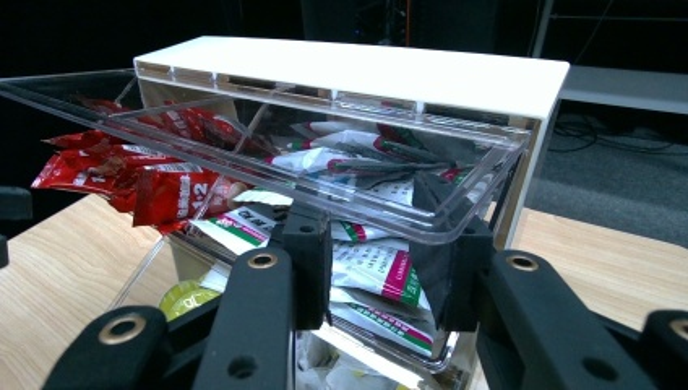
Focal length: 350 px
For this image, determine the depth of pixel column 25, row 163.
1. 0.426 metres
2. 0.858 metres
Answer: 2
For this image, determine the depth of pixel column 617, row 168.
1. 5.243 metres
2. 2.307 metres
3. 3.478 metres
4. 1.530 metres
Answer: 4
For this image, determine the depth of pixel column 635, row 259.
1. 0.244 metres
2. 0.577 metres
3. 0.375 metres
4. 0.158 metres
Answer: 3
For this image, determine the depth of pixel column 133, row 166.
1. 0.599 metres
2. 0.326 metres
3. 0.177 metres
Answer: 3
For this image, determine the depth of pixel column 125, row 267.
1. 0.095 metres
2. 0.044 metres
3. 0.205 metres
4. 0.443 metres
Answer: 4
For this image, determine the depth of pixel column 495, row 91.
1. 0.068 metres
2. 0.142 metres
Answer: 2
